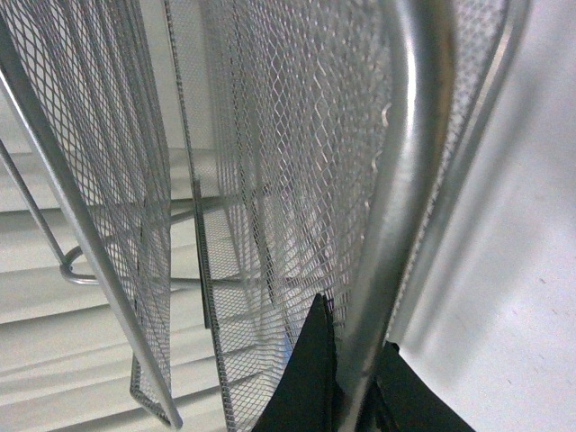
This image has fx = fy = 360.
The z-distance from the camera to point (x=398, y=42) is 0.064 m.
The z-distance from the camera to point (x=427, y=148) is 0.062 m.
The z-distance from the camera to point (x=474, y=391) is 0.181 m.
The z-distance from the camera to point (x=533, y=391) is 0.148 m.
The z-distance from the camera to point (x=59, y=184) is 0.100 m.
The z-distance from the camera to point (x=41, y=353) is 0.542 m.
